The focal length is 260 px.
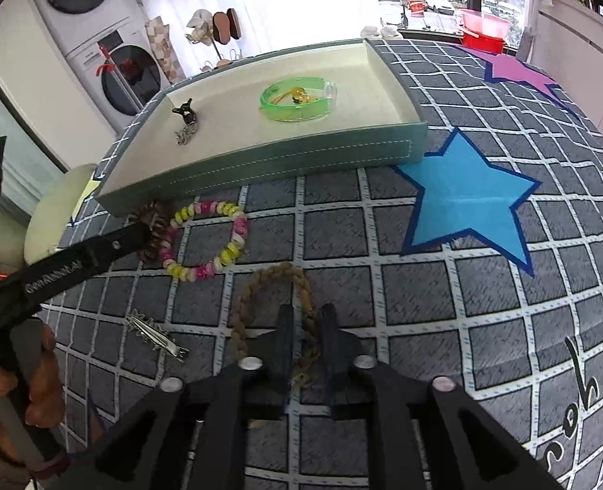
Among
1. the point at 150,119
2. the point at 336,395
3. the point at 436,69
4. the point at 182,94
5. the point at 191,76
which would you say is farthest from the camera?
the point at 191,76

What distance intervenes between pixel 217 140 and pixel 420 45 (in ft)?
1.140

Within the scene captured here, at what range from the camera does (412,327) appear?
4.58 inches

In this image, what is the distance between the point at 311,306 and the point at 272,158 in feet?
0.325

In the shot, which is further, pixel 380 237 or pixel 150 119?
pixel 150 119

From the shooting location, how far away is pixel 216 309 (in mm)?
145

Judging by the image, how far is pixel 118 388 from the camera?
0.422 ft

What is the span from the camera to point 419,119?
14.9 cm

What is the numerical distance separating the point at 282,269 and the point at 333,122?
0.456 feet

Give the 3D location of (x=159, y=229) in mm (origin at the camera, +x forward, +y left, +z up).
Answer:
(177, 108, 12)

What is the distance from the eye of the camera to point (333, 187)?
6.74 inches

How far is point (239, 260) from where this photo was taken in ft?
0.520

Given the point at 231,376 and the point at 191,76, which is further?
the point at 191,76

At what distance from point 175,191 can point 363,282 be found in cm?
15.9

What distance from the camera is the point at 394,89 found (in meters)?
0.195

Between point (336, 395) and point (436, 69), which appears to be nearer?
point (336, 395)

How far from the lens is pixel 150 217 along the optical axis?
0.620 ft

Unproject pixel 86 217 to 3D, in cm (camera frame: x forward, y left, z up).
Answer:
(24.6, 27.3, 3.6)

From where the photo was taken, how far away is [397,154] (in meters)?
0.161

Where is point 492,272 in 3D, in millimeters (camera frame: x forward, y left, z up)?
(118, -108, -16)

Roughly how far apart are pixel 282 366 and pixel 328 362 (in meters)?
0.015

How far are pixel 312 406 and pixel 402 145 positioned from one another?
16.2cm

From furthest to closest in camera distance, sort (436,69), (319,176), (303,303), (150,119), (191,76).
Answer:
(191,76) → (150,119) → (436,69) → (319,176) → (303,303)
